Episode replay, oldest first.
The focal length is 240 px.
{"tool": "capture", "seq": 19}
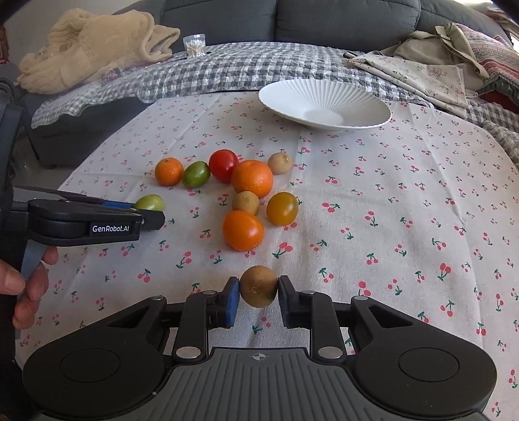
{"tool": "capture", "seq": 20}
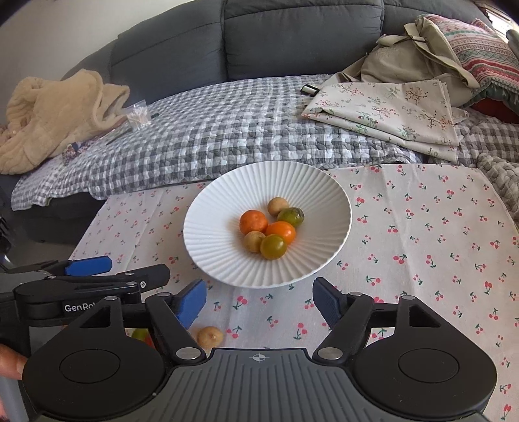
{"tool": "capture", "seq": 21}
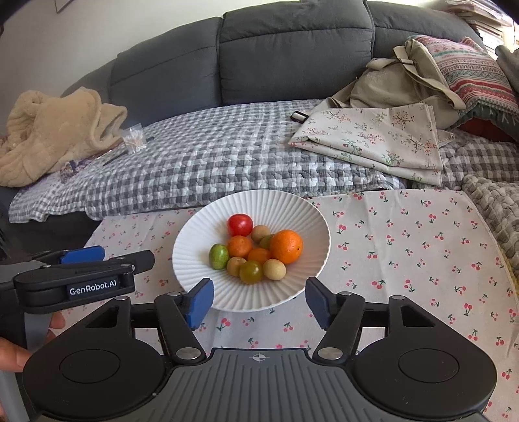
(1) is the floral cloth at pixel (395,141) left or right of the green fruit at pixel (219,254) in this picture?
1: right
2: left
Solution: 1
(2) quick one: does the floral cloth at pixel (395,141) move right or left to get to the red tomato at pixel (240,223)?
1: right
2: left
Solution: 2
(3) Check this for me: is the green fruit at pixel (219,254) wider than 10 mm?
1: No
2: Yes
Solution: 2
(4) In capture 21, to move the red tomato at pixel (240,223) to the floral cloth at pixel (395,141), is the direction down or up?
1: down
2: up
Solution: 2
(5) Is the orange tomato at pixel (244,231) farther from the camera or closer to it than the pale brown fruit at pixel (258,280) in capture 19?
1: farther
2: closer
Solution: 1
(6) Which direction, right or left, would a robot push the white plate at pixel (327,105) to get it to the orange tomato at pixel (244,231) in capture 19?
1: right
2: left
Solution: 2
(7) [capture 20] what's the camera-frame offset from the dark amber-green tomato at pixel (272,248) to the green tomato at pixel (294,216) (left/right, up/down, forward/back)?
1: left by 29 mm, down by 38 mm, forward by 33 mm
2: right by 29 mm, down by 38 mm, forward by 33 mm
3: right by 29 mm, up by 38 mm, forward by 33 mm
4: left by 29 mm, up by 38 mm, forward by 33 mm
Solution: 3
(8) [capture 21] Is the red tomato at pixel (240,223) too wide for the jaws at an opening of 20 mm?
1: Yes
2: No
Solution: 1
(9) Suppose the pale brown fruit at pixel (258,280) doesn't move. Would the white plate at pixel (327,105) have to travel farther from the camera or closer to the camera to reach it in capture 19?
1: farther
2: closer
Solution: 2
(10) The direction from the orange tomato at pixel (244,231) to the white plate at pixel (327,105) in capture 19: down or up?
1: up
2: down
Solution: 1
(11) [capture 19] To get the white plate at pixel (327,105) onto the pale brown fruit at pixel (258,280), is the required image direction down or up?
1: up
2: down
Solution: 2
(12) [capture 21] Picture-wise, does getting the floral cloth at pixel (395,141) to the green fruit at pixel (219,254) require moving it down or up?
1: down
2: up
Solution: 1
